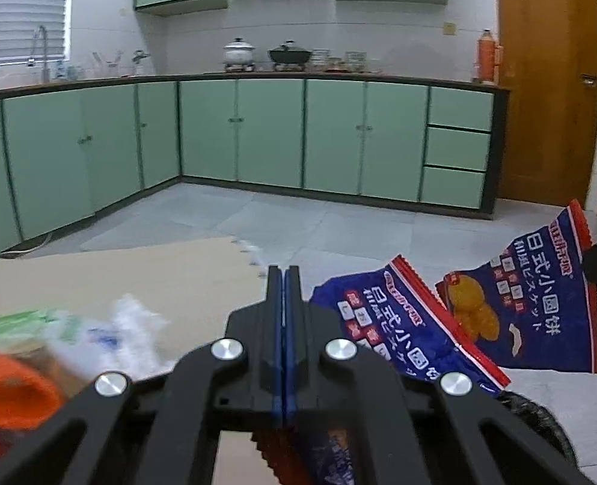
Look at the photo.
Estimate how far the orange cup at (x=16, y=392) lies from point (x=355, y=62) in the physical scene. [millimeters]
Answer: Approx. 2258 mm.
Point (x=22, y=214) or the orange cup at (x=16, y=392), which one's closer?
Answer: The orange cup at (x=16, y=392).
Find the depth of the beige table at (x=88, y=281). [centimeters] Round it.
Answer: Approx. 41 cm.
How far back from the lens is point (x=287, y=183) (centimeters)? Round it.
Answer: Approx. 236 cm.
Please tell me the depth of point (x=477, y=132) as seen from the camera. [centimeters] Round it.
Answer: Approx. 184 cm.
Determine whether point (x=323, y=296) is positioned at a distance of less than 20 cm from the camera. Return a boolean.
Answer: True
